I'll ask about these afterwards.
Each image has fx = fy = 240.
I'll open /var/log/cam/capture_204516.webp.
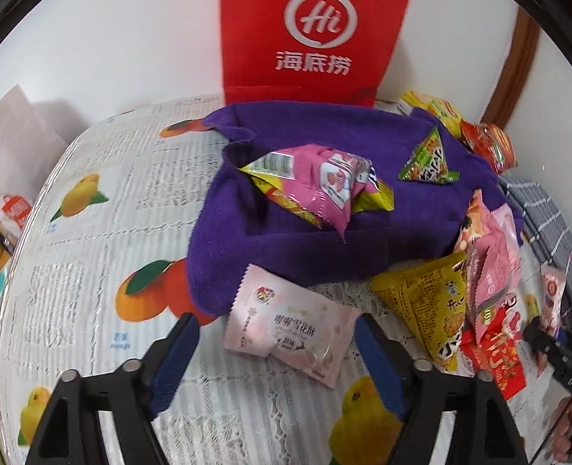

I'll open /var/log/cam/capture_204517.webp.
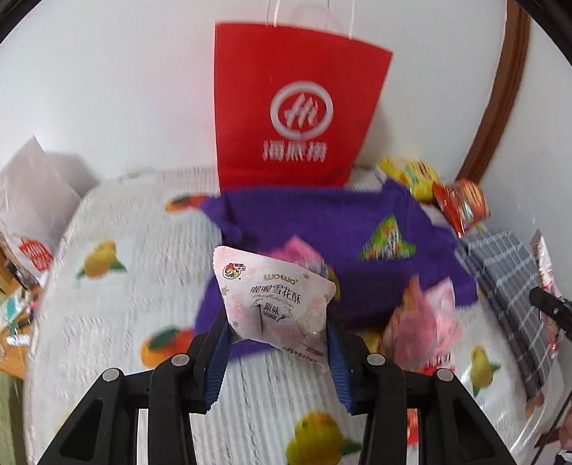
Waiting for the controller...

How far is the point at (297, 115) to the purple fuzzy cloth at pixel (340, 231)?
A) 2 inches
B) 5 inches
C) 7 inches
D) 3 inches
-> C
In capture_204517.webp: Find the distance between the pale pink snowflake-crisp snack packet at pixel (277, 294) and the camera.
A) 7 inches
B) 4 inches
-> B
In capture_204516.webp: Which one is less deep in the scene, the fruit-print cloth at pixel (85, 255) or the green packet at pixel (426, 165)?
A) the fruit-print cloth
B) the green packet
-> A
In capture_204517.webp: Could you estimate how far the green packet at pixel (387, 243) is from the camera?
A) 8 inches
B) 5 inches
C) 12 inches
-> C
